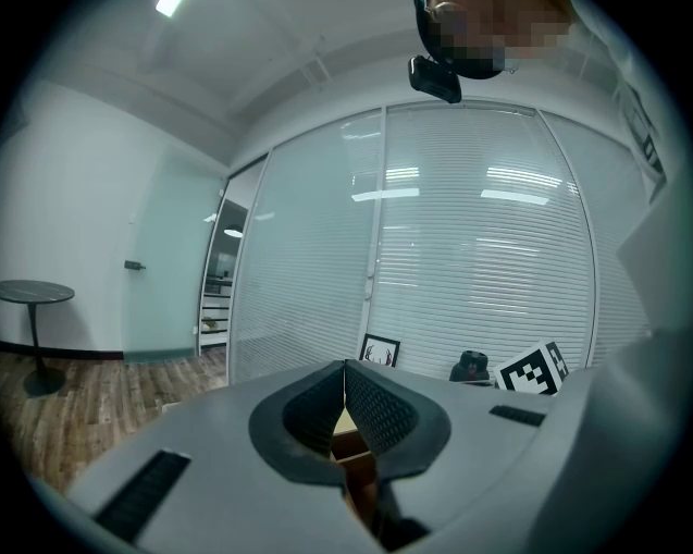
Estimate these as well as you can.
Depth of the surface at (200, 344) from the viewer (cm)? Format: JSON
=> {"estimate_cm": 169}
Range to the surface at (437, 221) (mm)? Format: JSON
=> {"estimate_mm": 643}
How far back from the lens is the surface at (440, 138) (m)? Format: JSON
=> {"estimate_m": 0.66}
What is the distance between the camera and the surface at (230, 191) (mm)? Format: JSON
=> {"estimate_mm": 1788}
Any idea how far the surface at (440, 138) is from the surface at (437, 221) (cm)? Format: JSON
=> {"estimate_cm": 51}
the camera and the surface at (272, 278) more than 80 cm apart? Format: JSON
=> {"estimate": true}
